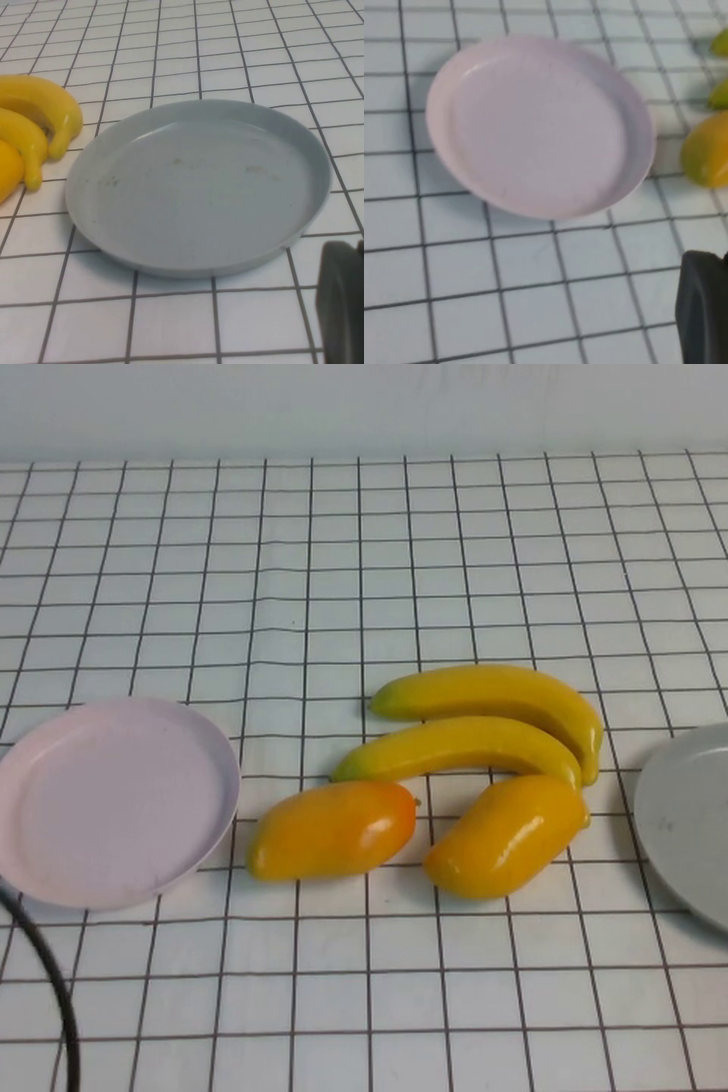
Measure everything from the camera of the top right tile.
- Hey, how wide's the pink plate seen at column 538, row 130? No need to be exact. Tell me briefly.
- About 7 in across.
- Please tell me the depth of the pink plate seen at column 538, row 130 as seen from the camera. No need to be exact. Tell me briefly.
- 15 in or so.
